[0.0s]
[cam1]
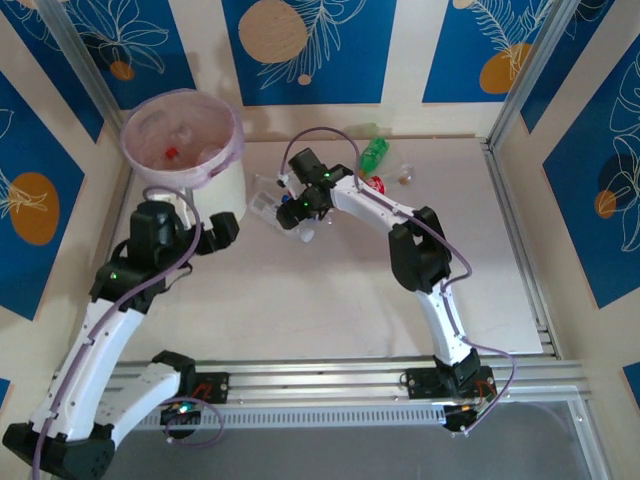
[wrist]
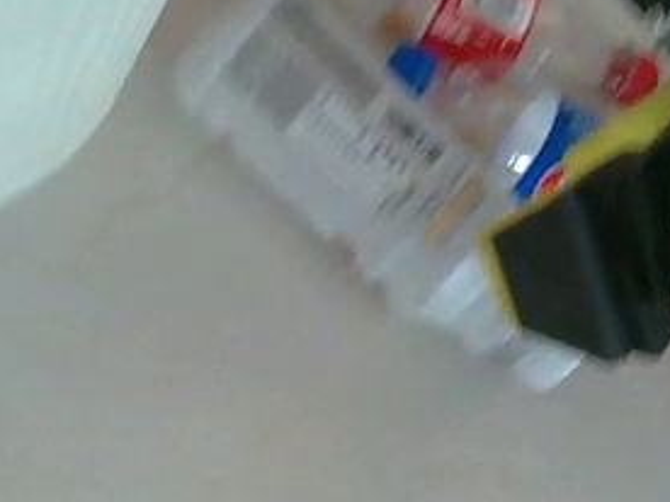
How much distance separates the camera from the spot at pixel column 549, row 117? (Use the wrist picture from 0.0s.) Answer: The range from the camera to the spot at pixel column 549, row 117 is 41.0cm.
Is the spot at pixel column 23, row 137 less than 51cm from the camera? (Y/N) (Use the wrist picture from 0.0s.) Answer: Y
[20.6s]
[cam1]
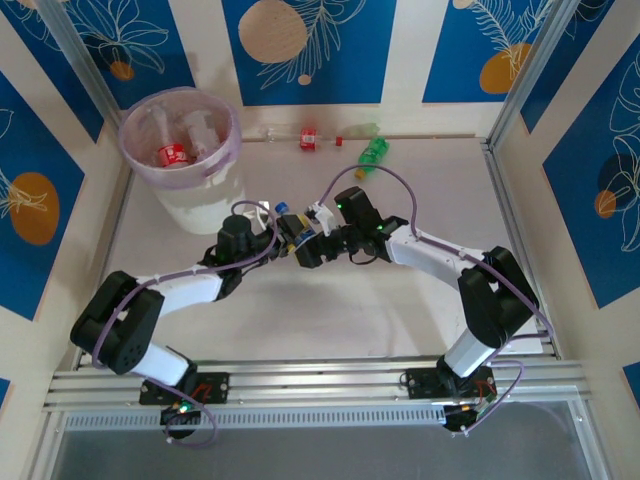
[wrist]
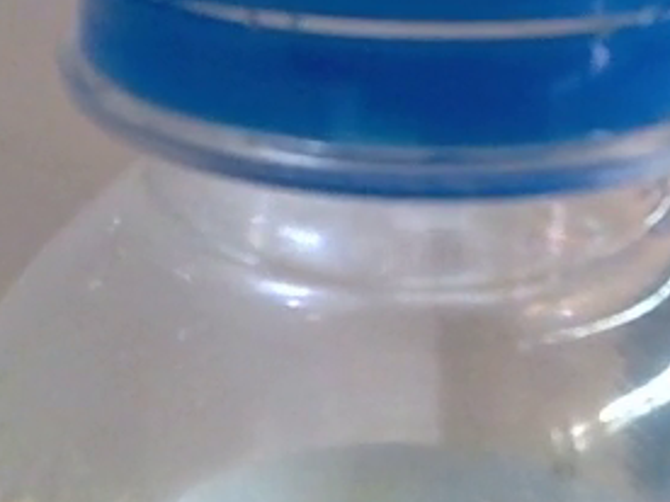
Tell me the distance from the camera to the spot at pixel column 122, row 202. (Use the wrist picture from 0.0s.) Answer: By my estimate, the spot at pixel column 122, row 202 is 38.4cm from the camera.
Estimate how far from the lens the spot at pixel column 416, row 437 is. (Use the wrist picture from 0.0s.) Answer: The distance between the camera and the spot at pixel column 416, row 437 comes out to 39.3cm.
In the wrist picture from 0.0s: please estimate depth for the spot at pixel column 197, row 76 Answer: The range from the camera to the spot at pixel column 197, row 76 is 36.6cm.
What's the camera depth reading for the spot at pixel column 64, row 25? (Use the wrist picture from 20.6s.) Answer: Measured from the camera, the spot at pixel column 64, row 25 is 29.8cm away.
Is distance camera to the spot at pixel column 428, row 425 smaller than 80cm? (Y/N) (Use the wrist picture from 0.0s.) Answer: Y
